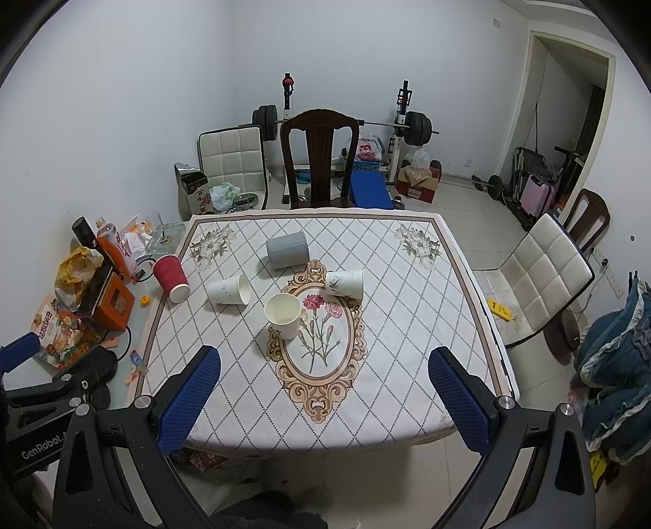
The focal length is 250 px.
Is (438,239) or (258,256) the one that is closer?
(258,256)

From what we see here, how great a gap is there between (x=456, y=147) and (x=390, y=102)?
3.095ft

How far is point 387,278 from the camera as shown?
0.645m

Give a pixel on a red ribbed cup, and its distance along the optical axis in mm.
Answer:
[171, 278], 547 mm

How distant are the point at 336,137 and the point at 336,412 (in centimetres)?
229.7

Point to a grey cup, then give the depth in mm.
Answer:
(287, 249), 607 mm

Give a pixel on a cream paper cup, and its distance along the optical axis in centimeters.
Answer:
(283, 315), 48.4 centimeters

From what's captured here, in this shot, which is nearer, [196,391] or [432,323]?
[196,391]

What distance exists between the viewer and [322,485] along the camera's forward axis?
2.648 feet

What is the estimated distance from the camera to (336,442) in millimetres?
391

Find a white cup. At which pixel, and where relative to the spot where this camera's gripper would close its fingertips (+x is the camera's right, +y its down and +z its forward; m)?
[228, 289], offset (-0.215, -0.008, 0.409)

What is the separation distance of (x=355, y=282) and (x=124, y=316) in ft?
2.043

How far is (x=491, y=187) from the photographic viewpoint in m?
2.422

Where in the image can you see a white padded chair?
(541,277)

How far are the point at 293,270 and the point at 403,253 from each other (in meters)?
0.321

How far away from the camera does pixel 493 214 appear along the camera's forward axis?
2.208m

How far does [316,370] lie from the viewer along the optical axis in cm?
48.8

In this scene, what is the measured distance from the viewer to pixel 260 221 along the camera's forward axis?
0.787 metres

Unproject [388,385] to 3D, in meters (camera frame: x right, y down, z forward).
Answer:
(0.133, 0.222, 0.465)

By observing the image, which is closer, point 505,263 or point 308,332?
point 308,332

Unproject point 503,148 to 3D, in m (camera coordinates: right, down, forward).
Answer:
(2.195, -1.558, 2.173)

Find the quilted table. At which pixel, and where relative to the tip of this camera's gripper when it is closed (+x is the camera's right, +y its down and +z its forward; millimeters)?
(399, 366), offset (160, 154, 363)

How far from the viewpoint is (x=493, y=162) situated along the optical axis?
234.4 cm
